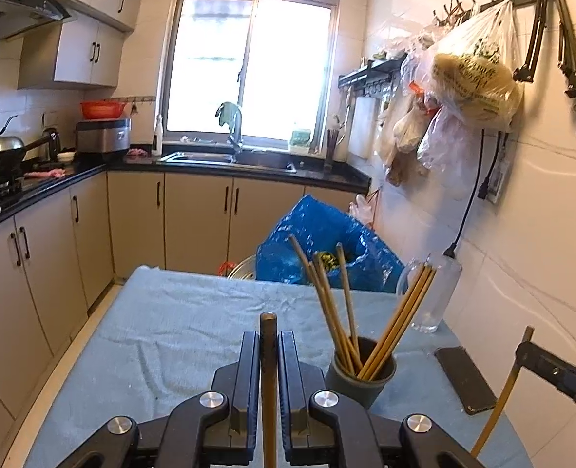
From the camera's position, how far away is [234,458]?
6.0 centimetres

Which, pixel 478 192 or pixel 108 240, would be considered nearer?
pixel 478 192

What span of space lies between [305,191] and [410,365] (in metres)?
1.177

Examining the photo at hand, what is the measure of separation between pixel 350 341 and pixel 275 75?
198.2 cm

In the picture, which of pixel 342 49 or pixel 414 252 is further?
pixel 342 49

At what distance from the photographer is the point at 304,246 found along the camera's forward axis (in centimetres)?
90.5

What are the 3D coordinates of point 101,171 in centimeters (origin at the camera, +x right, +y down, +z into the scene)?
(-97.4, -35.2, 133.9)

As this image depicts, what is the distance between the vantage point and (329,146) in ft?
6.242

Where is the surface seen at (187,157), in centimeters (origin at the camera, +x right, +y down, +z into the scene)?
(-58.1, -46.2, 166.2)

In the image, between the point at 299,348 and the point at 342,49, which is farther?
the point at 342,49

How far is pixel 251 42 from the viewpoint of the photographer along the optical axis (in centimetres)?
178.4

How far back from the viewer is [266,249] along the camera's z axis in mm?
833

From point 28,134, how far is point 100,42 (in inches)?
27.76

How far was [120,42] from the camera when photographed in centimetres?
152.3

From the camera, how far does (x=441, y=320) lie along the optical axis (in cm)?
61.0

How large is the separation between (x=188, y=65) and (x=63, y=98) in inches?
35.87

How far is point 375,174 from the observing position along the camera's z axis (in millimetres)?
1470
